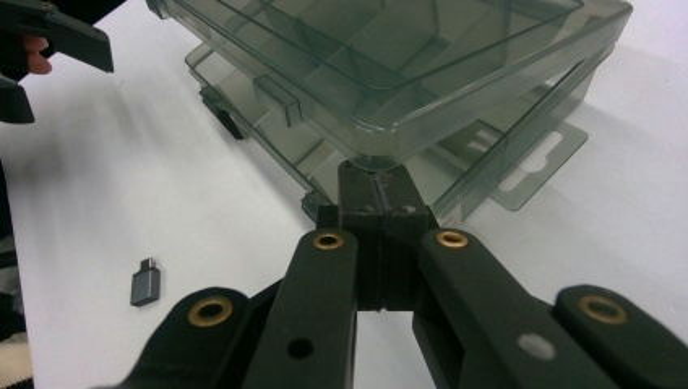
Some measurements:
Q: How long is the small adapter at (146, 277) physically? Report lengths in centimeters. Format: JSON
A: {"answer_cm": 2.7}
Q: Planning a pinch grasp on the small adapter at (146, 277): how wide is it? Report lengths in centimeters. Format: JSON
A: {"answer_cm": 1.6}
